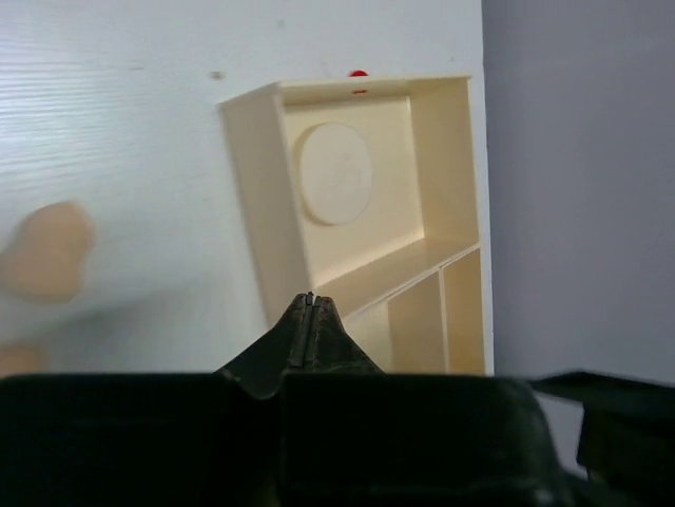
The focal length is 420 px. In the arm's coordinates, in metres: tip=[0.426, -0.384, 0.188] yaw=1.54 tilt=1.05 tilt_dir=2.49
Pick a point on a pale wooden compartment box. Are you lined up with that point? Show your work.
Pale wooden compartment box: pixel (385, 261)
Going straight down, the gripper lands at: (140, 265)
Gap right in the image ~ 0.225 m
Gap up in the image ~ -0.013 m
Image right, in the arm's axes = (cos(yaw), sin(yaw)) = (cos(1.54), sin(1.54)) = (0.031, 1.000)
Image up, in the arm's axes = (-sin(yaw), cos(yaw)) = (-1.000, 0.031)
Move = gap right * image right + gap up * image up = 0.225 * (0.031, 1.000) + (-0.013) * (-1.000, 0.031) = (0.020, 0.225) m
New position = tip + move = (0.426, -0.384) + (0.020, 0.225) = (0.446, -0.159) m
Distance to move = sqrt(0.020**2 + 0.225**2) = 0.226 m
Lined up (within 0.02 m)? 0.226 >= 0.02, so no
